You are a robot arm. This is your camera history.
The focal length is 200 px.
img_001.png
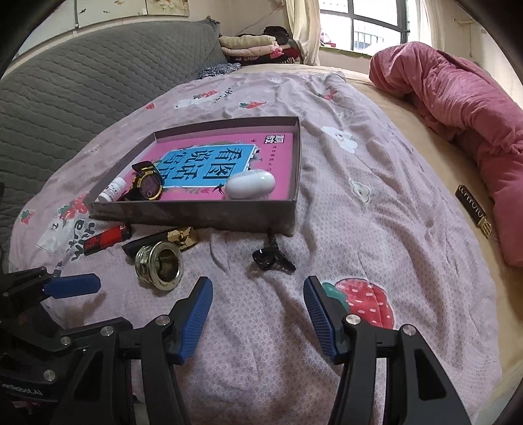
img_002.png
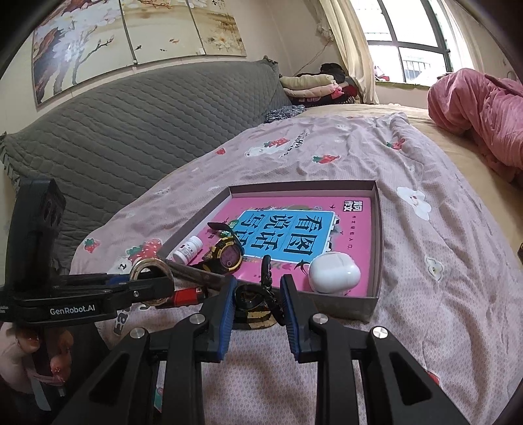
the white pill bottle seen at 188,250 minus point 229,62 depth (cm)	-79.9
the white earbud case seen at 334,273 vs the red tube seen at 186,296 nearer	white earbud case
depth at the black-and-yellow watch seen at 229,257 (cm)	24.7
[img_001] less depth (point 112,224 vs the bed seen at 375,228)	bed seen at 375,228
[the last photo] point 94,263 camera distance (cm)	35.3
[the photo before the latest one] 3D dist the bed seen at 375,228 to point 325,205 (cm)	5.9
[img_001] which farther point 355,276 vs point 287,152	point 287,152
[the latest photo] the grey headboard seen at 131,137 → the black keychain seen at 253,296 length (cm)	85.6
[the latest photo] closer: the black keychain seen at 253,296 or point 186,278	black keychain seen at 253,296
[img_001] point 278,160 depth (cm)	26.0
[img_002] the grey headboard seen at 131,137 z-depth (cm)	64.3
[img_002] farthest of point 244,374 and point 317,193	point 317,193
